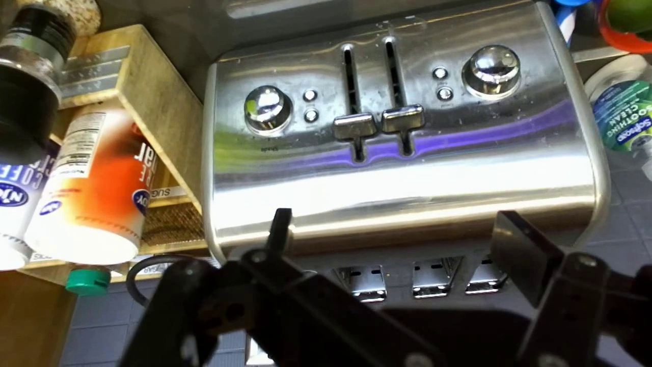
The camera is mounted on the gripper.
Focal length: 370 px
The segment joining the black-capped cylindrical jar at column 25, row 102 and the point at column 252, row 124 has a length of 5.8 inches.
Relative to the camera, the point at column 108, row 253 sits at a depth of 11.7 inches.
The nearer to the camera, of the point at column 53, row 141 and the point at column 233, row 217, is the point at column 233, row 217.
